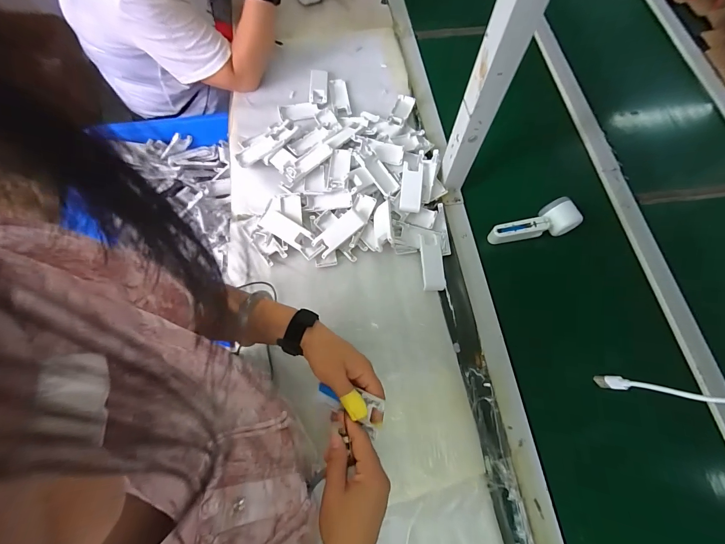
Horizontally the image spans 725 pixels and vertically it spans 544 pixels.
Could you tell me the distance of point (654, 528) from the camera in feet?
1.809

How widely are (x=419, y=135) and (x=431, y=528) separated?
67.4cm

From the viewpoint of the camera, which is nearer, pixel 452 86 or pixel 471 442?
pixel 471 442

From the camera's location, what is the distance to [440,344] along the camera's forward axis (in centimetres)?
56.2

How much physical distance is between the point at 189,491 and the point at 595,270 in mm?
850

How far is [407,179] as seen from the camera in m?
0.636

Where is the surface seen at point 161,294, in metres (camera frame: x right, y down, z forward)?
(-0.176, 0.020, 0.294)

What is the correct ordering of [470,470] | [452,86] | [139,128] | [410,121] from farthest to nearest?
[452,86], [139,128], [410,121], [470,470]

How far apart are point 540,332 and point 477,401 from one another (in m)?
0.372

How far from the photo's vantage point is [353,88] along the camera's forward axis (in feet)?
2.484

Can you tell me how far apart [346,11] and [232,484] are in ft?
3.345

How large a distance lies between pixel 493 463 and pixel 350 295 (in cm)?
33.9

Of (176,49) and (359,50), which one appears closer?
(176,49)

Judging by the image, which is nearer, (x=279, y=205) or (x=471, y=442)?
(x=471, y=442)

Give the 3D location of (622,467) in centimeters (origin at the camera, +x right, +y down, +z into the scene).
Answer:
(48.8, 36.7, 62.4)

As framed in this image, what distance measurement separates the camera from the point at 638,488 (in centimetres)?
59.8

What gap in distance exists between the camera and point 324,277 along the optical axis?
23.52 inches

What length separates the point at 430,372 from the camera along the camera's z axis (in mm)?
547

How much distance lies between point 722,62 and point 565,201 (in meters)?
0.661

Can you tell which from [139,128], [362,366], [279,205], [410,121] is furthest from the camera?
[139,128]

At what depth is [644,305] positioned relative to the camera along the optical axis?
0.699m

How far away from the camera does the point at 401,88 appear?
749 millimetres

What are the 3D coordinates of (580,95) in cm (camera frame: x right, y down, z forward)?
(50.7, -40.9, 77.6)
